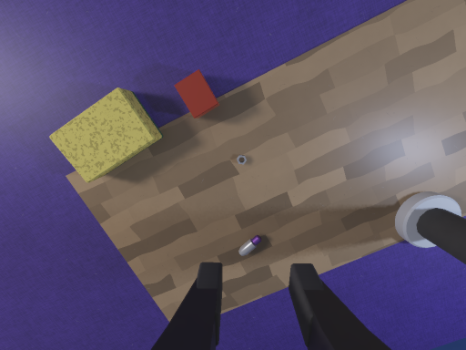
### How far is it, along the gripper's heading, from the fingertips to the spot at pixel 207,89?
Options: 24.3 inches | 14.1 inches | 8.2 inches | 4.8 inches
8.2 inches

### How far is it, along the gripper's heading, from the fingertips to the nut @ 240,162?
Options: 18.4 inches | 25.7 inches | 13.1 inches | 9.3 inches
9.3 inches

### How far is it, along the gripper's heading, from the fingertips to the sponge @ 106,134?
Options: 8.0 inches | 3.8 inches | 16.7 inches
8.0 inches

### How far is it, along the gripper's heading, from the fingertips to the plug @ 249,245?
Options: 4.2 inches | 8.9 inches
8.9 inches

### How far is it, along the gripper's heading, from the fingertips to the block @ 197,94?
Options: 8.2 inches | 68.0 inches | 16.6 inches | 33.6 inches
8.2 inches

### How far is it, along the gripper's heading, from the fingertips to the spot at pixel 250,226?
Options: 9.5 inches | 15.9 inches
9.5 inches

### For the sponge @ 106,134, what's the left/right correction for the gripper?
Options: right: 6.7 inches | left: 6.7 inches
left: 6.7 inches

